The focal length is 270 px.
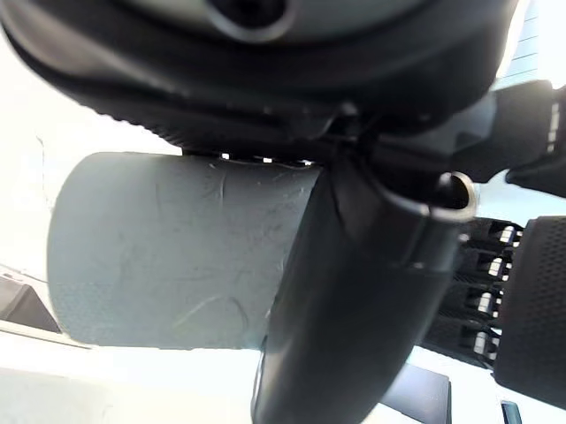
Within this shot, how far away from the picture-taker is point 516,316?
0.362 feet

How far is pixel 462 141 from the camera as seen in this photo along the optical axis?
0.054 metres

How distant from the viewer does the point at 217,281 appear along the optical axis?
0.076m

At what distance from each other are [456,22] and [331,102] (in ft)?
0.067

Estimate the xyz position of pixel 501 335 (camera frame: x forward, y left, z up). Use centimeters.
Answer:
(11.3, -8.7, -4.8)

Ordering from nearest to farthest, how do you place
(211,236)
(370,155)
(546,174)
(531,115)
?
(370,155), (211,236), (531,115), (546,174)

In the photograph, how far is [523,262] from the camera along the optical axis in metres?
0.119

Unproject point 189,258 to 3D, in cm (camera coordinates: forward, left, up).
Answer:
(7.6, 3.0, -1.0)

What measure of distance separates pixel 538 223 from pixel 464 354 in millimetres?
72

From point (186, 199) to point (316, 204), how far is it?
39mm

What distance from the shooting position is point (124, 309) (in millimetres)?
75

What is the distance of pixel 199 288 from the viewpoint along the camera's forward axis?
7.6 centimetres

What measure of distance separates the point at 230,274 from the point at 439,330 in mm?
117

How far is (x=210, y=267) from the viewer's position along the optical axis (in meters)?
0.076

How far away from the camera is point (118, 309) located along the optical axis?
7.5cm

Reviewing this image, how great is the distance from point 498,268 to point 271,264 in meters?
0.123

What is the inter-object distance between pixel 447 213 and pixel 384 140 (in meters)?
0.018

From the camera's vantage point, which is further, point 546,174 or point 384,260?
point 546,174

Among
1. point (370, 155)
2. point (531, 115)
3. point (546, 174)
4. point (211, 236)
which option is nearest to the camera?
point (370, 155)

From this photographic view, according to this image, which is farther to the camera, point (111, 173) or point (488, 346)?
point (488, 346)

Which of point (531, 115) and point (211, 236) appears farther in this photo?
point (531, 115)

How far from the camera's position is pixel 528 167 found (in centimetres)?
12.3

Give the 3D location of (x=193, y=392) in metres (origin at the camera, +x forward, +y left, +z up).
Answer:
(0.248, 0.094, -0.158)
